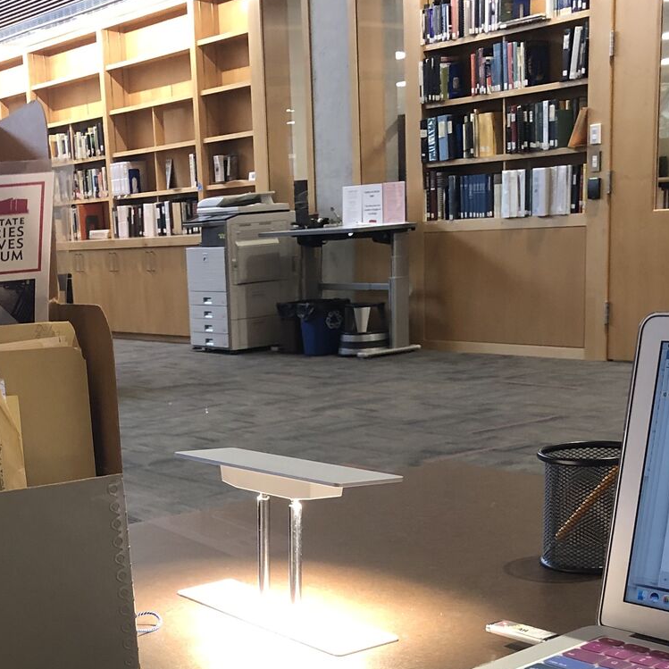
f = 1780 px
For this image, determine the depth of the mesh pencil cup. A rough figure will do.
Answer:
The mesh pencil cup appears at a camera distance of 5 feet.
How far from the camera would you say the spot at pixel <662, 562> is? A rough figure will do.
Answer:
The spot at pixel <662, 562> has a depth from the camera of 5 feet.
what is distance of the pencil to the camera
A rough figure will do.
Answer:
The range from the camera to the pencil is 5 feet.
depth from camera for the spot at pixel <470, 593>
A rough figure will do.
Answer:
Relative to the camera, the spot at pixel <470, 593> sits at a depth of 5 feet.
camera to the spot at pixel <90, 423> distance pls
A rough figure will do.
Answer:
The range from the camera to the spot at pixel <90, 423> is 5 feet.
